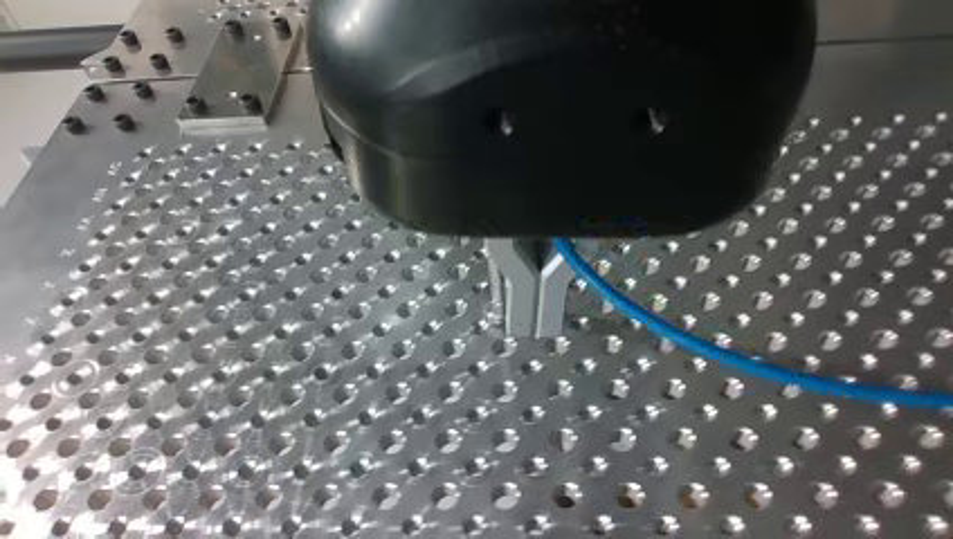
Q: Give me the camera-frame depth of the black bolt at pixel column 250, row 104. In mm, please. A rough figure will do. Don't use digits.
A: Three hundred sixty-seven millimetres
